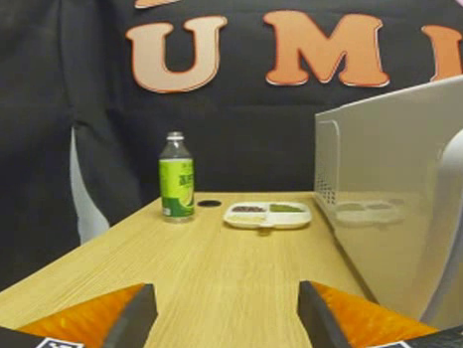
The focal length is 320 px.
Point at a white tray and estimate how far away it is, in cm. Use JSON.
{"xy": [267, 215], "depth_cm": 58.7}
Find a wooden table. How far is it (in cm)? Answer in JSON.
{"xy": [221, 318], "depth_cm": 26.7}
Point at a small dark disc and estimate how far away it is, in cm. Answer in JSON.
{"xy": [209, 204], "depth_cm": 75.4}
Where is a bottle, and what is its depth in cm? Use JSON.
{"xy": [176, 176], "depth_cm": 58.8}
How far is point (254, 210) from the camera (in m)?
0.653
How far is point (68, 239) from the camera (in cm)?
100.9
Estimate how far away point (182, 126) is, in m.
0.943
